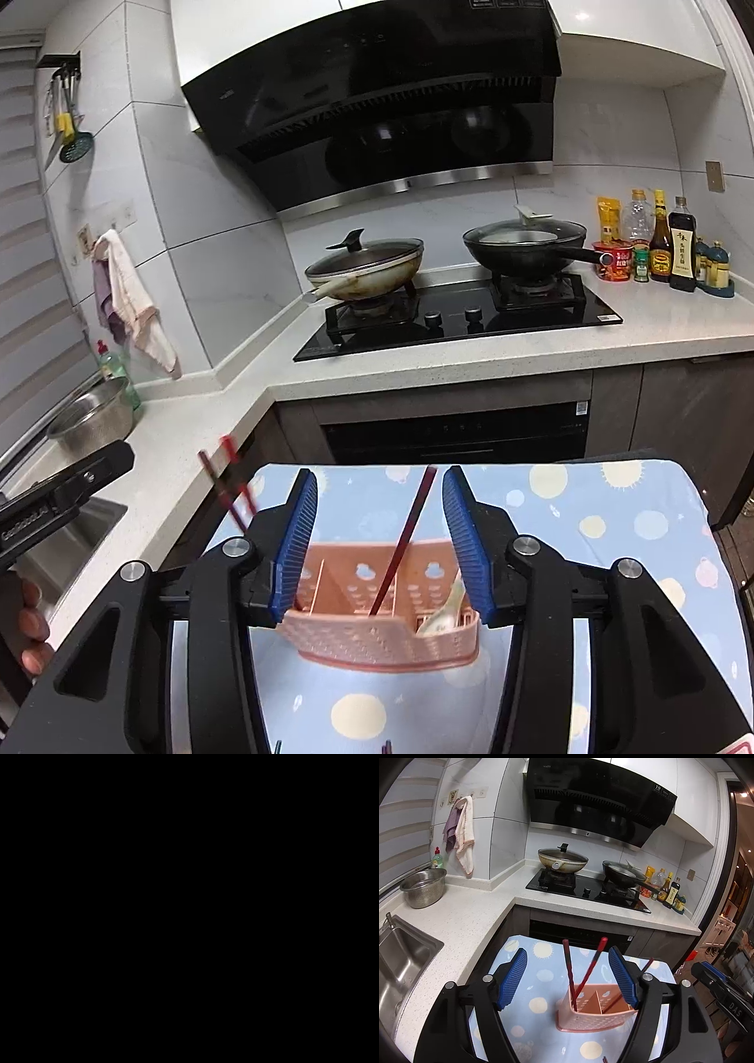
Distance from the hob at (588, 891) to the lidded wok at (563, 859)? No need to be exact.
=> approx. 225 millimeters
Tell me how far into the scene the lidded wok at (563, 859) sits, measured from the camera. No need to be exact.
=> approx. 750 millimeters
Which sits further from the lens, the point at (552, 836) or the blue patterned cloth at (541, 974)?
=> the point at (552, 836)
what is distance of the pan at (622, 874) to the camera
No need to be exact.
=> approx. 788 millimeters
